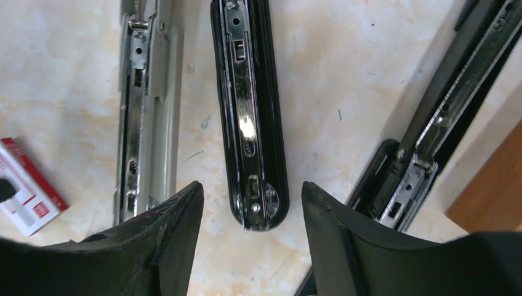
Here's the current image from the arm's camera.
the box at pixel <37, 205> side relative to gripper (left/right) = left
